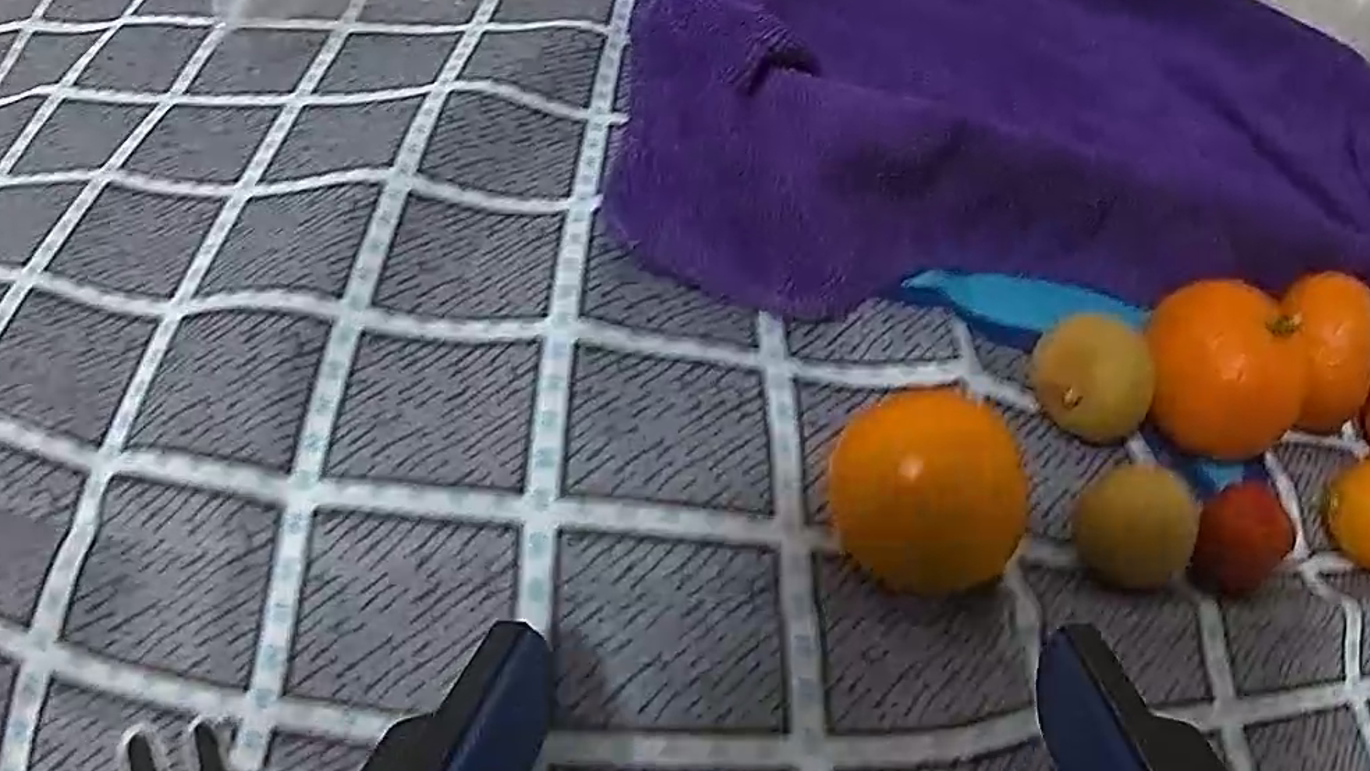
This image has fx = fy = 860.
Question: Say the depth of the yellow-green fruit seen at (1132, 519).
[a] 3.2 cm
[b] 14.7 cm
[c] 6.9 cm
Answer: [b] 14.7 cm

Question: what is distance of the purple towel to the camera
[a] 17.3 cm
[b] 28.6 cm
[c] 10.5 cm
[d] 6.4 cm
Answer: [a] 17.3 cm

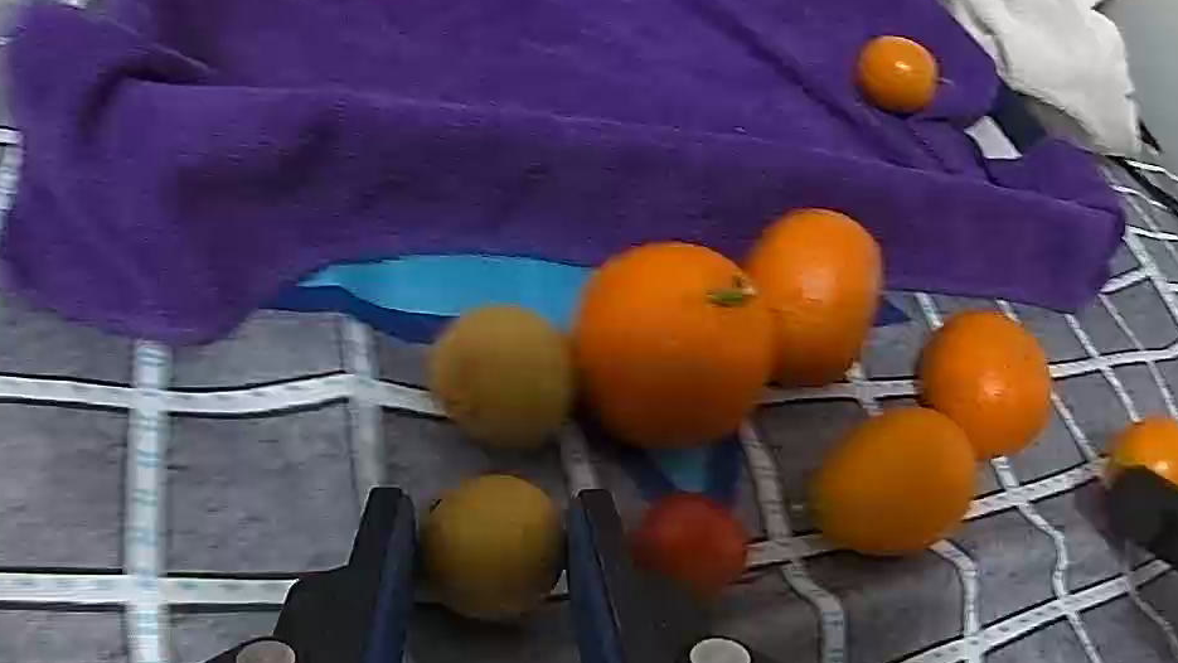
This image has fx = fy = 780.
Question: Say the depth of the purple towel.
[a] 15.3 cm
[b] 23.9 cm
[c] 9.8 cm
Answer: [b] 23.9 cm

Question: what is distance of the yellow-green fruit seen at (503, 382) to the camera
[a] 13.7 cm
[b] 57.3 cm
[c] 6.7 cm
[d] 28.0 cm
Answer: [a] 13.7 cm

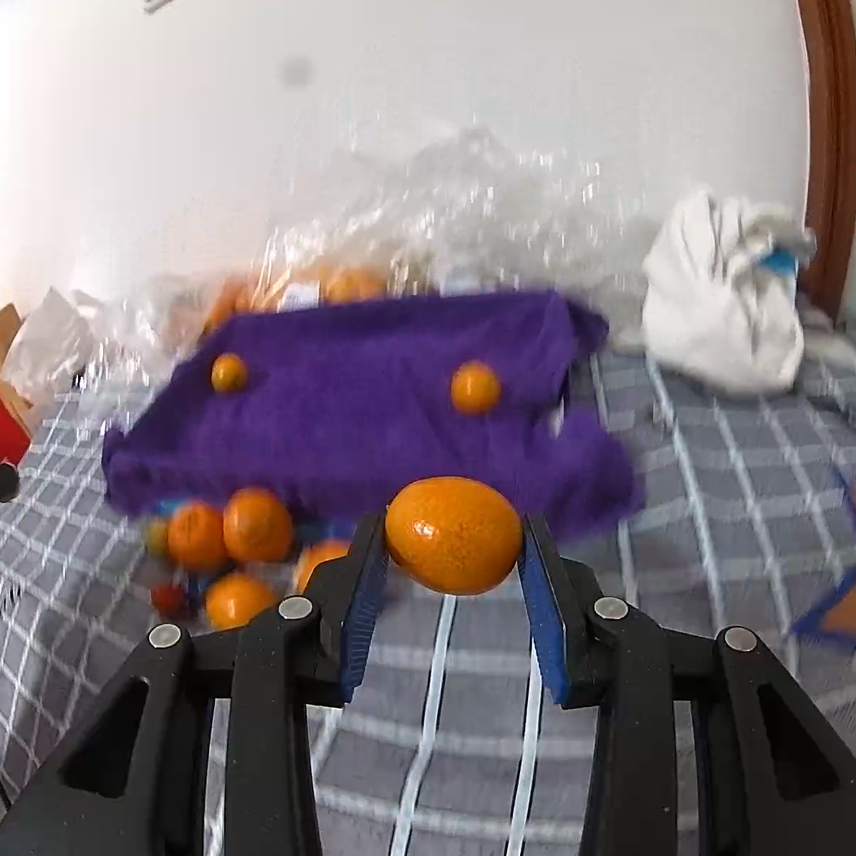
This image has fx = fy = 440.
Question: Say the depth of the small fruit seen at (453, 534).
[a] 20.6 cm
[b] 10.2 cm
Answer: [b] 10.2 cm

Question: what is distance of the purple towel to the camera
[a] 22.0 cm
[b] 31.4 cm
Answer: [b] 31.4 cm

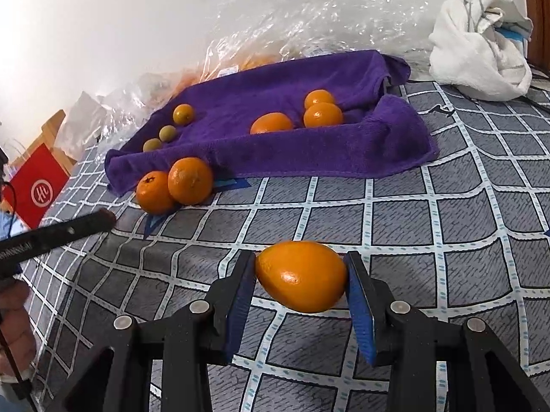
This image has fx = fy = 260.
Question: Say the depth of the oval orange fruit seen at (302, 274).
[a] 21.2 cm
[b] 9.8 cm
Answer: [b] 9.8 cm

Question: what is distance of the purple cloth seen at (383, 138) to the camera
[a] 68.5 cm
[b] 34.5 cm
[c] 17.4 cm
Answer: [c] 17.4 cm

